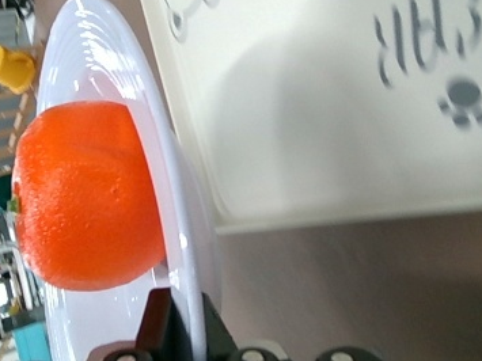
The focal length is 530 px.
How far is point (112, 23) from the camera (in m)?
0.180
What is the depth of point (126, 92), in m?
0.193
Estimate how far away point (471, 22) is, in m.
0.186
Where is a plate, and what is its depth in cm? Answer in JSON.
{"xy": [93, 56], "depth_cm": 21.4}
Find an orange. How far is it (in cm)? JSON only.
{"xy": [87, 219], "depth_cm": 17.8}
